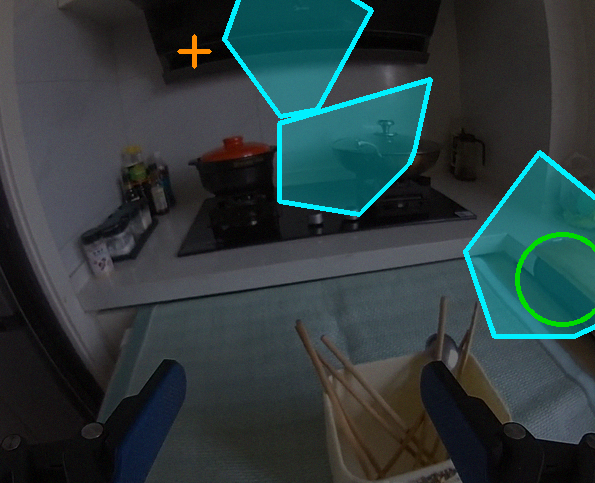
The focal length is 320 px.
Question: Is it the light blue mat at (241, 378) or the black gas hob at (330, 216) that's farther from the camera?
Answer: The black gas hob.

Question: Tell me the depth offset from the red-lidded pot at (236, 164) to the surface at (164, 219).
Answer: 0.194 meters.

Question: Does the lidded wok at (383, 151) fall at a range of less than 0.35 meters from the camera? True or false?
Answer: False.

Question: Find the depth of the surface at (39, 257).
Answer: 0.504 meters.

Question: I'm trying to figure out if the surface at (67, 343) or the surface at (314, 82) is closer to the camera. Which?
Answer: The surface at (67, 343).

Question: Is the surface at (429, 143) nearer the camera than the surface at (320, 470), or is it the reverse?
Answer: The surface at (320, 470).

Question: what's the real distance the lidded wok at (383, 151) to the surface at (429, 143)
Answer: 0.191 meters.

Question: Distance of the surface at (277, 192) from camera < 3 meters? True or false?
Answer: True.

